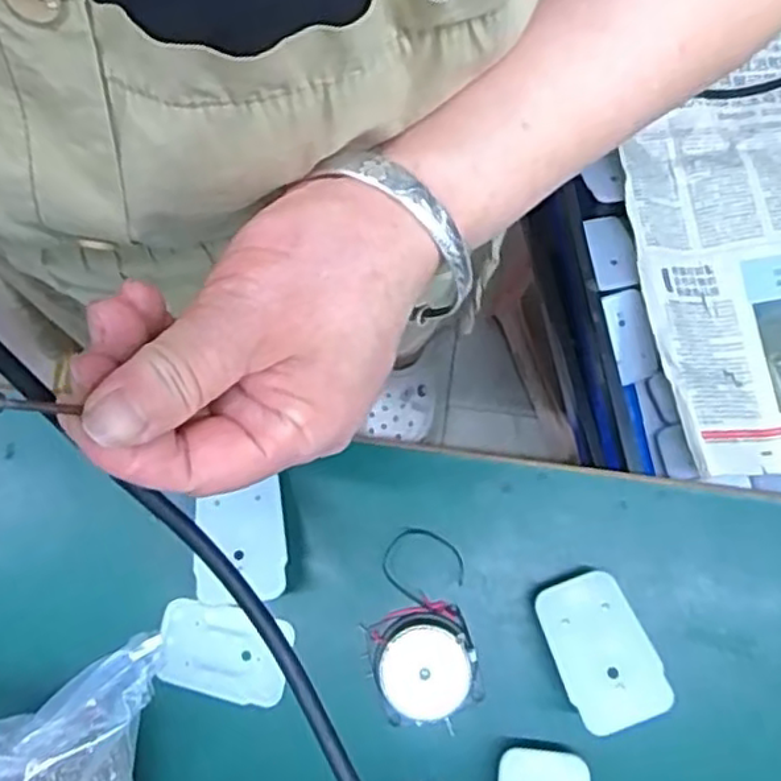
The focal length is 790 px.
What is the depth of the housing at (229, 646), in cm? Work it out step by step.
Opposite edges: (157, 677), (284, 677)
Actual span ~ 6.7 cm
Span in pixels = 284 - 157 = 127 px
Depth = focal length * actual span / span in pixels = 790 * 6.7 / 127 = 41.7 cm
